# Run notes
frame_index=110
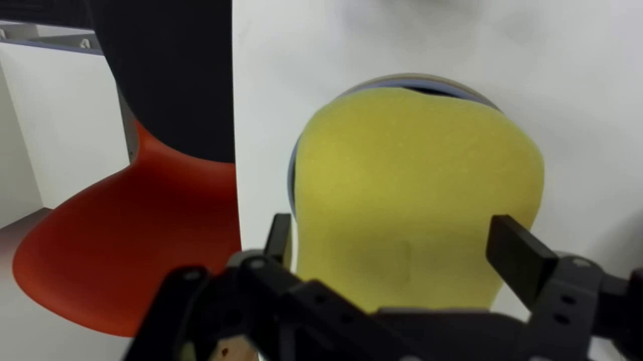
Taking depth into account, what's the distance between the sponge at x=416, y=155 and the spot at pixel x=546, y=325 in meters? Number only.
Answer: 0.10
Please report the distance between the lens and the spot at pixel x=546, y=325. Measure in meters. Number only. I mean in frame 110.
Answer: 0.08
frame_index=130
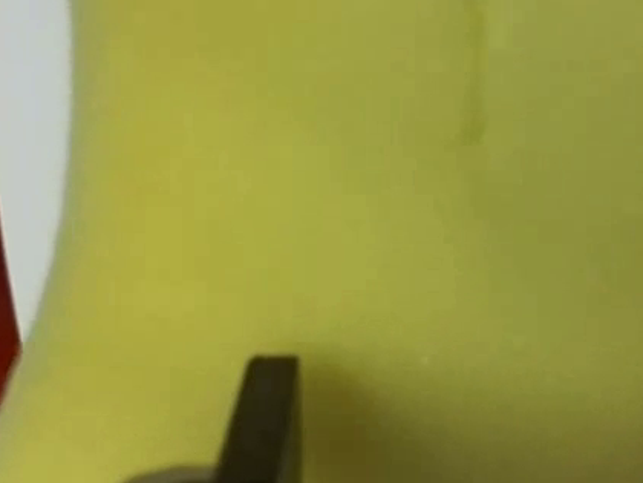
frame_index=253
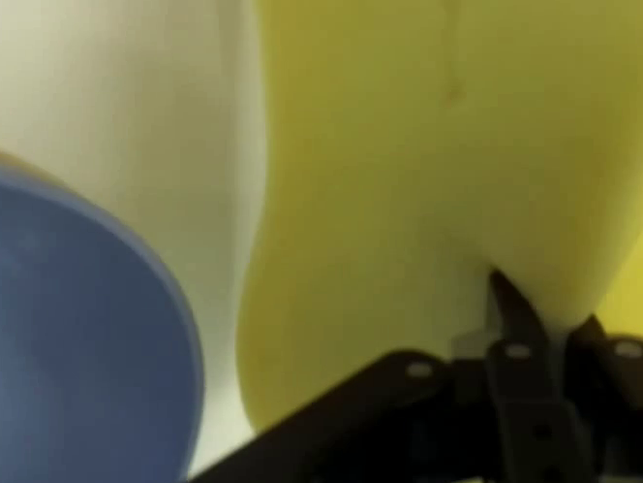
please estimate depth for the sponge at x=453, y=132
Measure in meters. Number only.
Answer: 0.15
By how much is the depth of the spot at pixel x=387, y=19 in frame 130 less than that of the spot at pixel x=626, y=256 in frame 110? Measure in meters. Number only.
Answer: 0.14
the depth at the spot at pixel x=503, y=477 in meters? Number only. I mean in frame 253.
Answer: 0.09
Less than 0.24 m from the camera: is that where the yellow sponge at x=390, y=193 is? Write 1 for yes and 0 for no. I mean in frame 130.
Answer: 1
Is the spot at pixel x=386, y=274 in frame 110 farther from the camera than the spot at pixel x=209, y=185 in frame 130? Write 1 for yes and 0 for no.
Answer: 1
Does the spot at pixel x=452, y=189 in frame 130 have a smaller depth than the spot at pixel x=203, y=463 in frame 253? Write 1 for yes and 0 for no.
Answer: 1
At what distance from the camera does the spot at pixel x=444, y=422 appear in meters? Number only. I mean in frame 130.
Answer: 0.16
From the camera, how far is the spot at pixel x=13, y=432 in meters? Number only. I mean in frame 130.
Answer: 0.18
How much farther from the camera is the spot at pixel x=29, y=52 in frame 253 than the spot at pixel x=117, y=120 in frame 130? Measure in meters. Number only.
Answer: 0.06
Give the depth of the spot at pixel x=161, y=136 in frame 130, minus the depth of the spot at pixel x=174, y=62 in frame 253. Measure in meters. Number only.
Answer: -0.09
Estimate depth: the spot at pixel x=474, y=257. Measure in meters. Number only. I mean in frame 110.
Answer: 0.19
